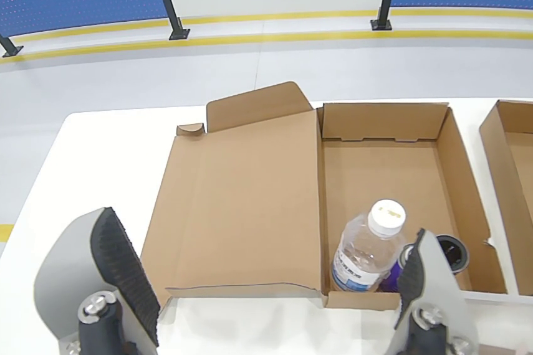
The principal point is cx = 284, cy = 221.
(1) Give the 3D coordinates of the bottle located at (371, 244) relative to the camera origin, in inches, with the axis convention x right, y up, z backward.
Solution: (3.5, -0.9, -11.3)
